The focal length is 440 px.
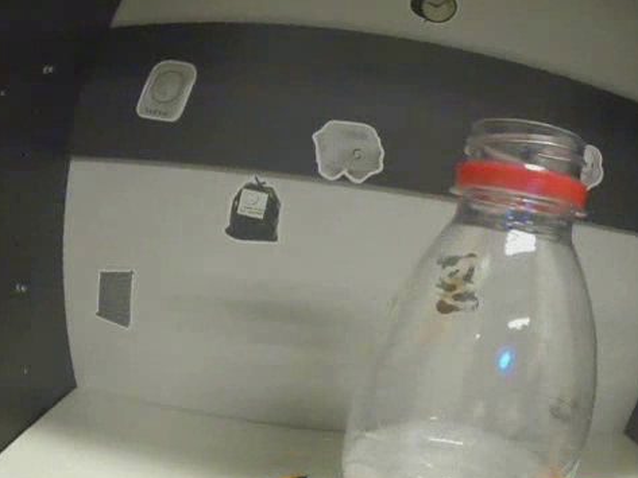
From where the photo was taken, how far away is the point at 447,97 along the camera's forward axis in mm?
289

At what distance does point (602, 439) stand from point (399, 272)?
272mm

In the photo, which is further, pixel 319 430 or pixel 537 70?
pixel 319 430

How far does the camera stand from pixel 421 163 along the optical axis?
307 mm

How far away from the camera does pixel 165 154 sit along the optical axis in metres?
0.314

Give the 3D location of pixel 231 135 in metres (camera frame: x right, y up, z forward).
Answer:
(-0.068, 0.088, 0.312)

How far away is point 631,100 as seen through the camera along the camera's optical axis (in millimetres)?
275

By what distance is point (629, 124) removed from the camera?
27.5 centimetres

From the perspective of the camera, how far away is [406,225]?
32.0 centimetres

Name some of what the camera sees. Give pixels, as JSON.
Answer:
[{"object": "clear plastic bottle", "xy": [474, 389]}]

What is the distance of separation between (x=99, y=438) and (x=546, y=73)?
1.619 ft

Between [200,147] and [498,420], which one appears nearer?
[498,420]

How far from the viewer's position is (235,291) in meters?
0.342

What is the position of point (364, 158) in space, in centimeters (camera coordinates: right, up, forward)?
(3.1, 6.6, 30.1)

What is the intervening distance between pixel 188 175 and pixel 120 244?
0.291 ft

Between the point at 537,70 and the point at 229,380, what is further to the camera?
the point at 229,380

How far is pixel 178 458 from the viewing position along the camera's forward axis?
294 mm

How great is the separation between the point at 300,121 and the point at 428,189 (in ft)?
0.364
